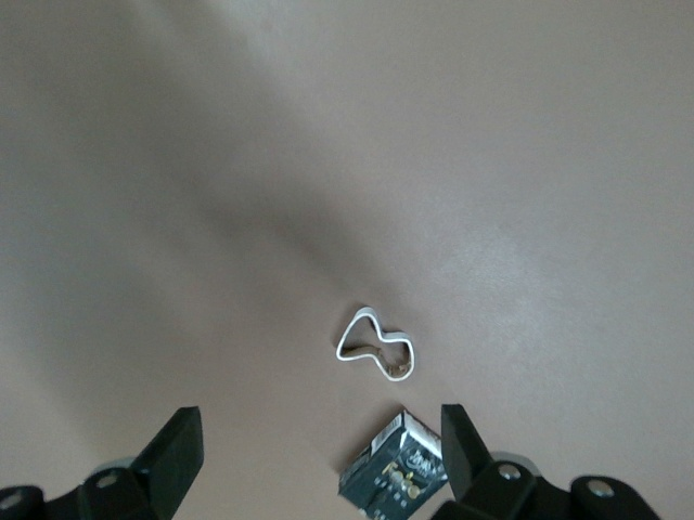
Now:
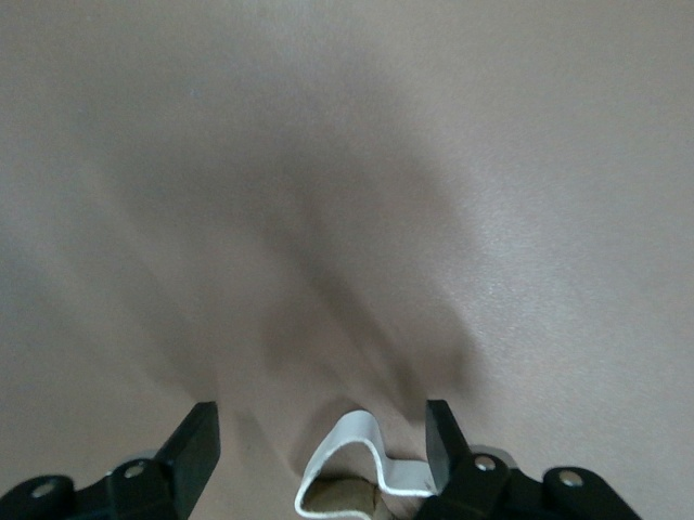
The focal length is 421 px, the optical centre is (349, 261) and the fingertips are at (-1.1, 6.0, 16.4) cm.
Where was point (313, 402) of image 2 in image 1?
[340, 306]
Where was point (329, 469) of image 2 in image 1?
[352, 342]
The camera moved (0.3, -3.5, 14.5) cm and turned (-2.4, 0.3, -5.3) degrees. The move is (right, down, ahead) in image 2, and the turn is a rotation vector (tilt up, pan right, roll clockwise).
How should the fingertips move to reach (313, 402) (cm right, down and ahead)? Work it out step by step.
In image 1: (340, 306)
Lens distortion: small
Without the rotation = (340, 306) rotated by (2.4, -0.3, 5.3) degrees = (335, 287)
Parallax in y = 287 - 402 = -115 px
Pixels from centre = 287 - 261 = 26 px
Depth = (focal length * move down - pixels from centre * move ahead) / parallax = (421 * (-3.5) - 26 * 14.5) / (-115) = (-1473.5 - 377) / (-115) = -1850.5 / (-115) = 16.1 cm
Right of the camera = (x - centre x) * depth / focal length = (313 - 349) * 16.1 / 421 = -1.4 cm
Down from the camera = (y - centre y) * depth / focal length = (402 - 261) * 16.1 / 421 = 5.4 cm
Offset = (right, down, depth) - fingertips = (-1.4, 5.4, 16.1) - (-1.1, 6.0, 16.4) = (-0.3, -0.6, -0.3) cm
Would closing now pinch that exact spot? yes
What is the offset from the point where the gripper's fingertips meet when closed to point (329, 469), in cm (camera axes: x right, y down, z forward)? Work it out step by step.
In image 1: (352, 342)
Lens distortion: small
Without the rotation = (352, 342) rotated by (2.4, -0.3, 5.3) degrees = (343, 324)
Parallax in y = 324 - 469 = -145 px
Pixels from centre = 324 - 261 = 63 px
Depth = (focal length * move down - pixels from centre * move ahead) / parallax = (421 * (-3.5) - 63 * 14.5) / (-145) = (-1473.5 - 913.5) / (-145) = -2387 / (-145) = 16.5 cm
Right of the camera = (x - centre x) * depth / focal length = (329 - 349) * 16.5 / 421 = -0.8 cm
Down from the camera = (y - centre y) * depth / focal length = (469 - 261) * 16.5 / 421 = 8.2 cm
Offset = (right, down, depth) - fingertips = (-0.8, 8.2, 16.5) - (-1.1, 6.0, 16.4) = (0.3, 2.2, 0.1) cm
Would closing now pinch that exact spot? no
